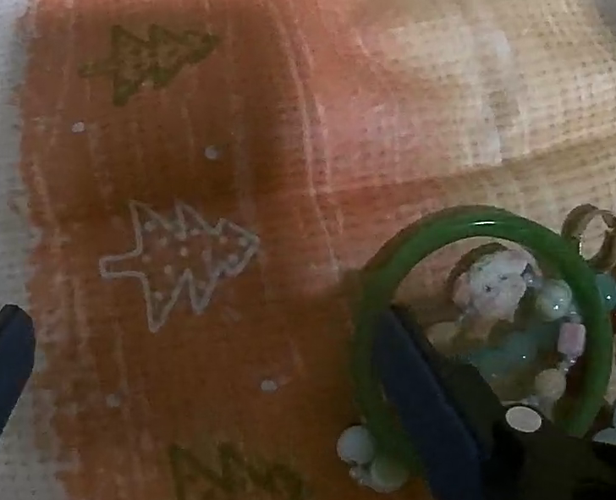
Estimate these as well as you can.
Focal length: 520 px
the spot at pixel (x=591, y=178) vs the spot at pixel (x=222, y=422) closest: the spot at pixel (x=222, y=422)
the spot at pixel (x=170, y=459) z distance from camera: 4.7 inches
the spot at pixel (x=513, y=211) distance from lens: 5.7 inches
the spot at pixel (x=374, y=455) z distance from camera: 4.9 inches
dist the spot at pixel (x=414, y=31) to the spot at pixel (x=170, y=459): 5.6 inches
the spot at pixel (x=146, y=146) range from camera: 5.3 inches
